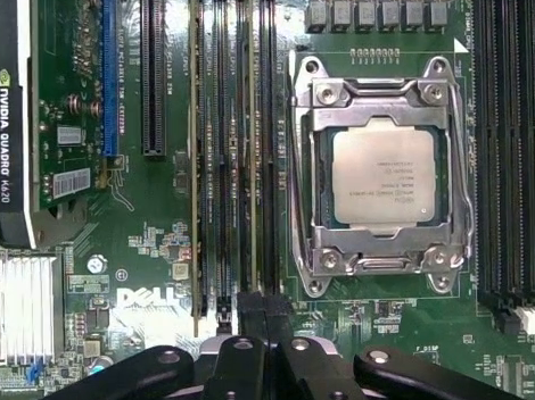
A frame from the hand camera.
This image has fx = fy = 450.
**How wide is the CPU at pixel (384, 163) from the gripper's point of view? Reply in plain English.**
A grasp on the CPU at pixel (384, 163) requires a jaw opening of about 1.7in.

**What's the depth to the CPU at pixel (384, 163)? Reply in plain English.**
The distance from the camera to the CPU at pixel (384, 163) is 7.4in.

